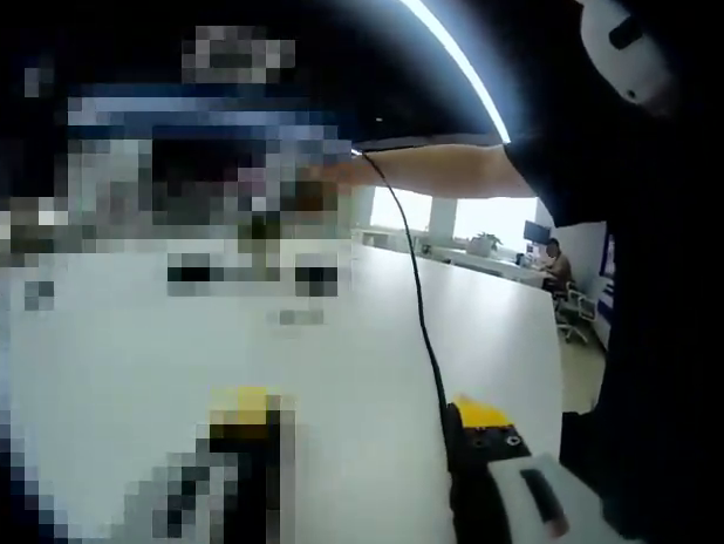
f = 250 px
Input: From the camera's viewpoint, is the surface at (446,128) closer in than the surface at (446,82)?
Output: No.
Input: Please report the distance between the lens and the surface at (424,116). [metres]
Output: 3.30 m.
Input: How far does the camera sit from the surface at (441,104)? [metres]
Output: 2.87 m.
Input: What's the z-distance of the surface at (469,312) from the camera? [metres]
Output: 0.36 m.
